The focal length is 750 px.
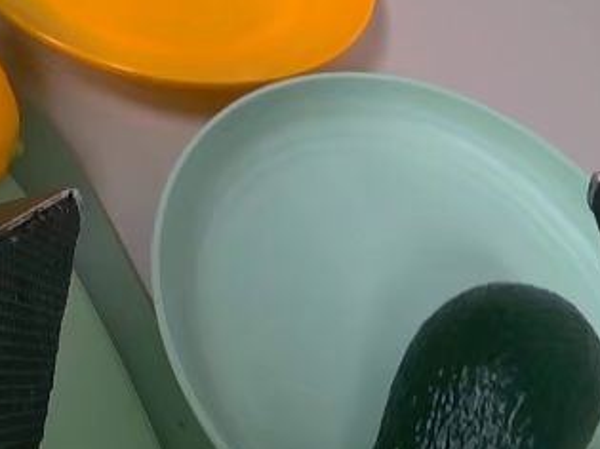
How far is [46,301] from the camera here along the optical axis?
0.291ft

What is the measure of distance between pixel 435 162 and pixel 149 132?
0.114 metres

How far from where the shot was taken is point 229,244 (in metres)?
0.248

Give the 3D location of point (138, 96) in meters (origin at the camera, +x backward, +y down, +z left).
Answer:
(-0.278, -0.049, 0.061)

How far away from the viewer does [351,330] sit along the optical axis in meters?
0.247

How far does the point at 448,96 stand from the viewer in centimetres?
31.0

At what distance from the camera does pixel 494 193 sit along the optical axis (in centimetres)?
30.5

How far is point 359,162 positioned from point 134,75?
0.300 feet

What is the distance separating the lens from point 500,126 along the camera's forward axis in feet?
1.023

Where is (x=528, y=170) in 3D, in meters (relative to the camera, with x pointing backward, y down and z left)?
(-0.312, -0.023, -0.094)

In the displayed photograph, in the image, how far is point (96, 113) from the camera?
0.266m

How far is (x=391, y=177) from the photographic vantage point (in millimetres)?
292

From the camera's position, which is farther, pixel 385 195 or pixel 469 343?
pixel 385 195

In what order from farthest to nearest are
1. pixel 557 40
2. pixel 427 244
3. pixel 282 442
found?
pixel 557 40, pixel 427 244, pixel 282 442

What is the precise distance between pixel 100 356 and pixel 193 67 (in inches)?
4.91

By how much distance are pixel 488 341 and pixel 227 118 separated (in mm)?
112

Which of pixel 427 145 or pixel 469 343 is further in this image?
pixel 427 145
